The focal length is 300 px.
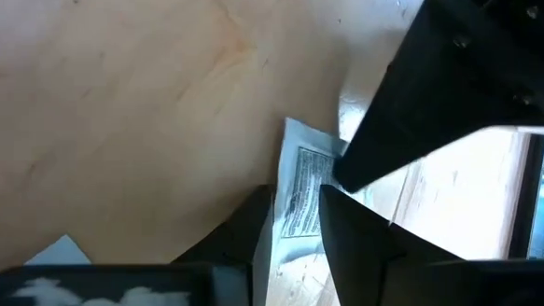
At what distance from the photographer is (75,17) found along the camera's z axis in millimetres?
62

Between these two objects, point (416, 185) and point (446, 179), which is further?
point (446, 179)

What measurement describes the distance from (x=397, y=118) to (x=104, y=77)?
3.48 inches

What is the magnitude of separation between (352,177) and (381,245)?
0.059 meters

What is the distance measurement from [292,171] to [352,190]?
0.104 ft

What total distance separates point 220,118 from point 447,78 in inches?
2.80

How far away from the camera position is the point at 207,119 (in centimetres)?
8.6

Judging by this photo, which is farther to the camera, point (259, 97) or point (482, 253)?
point (482, 253)

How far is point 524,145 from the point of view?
0.441 metres

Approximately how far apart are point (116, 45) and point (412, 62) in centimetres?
8.7

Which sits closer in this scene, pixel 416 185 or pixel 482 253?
pixel 416 185

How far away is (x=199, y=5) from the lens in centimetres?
8.1

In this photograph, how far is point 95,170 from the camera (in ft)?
0.223

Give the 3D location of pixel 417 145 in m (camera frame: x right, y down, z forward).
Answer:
(0.049, -0.003, 0.102)

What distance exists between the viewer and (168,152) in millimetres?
79

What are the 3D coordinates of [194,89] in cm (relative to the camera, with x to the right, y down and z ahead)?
(-2.1, -1.7, 8.2)

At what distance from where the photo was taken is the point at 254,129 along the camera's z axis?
98 mm

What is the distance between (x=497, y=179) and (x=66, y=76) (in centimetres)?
41.8

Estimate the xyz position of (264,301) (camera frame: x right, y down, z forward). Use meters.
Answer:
(-0.002, 0.040, 0.083)

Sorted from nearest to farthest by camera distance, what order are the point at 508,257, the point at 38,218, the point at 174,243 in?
the point at 38,218, the point at 174,243, the point at 508,257

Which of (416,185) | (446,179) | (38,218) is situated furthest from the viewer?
(446,179)

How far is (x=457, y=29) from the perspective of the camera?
8.5cm

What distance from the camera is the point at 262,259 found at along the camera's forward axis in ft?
0.241
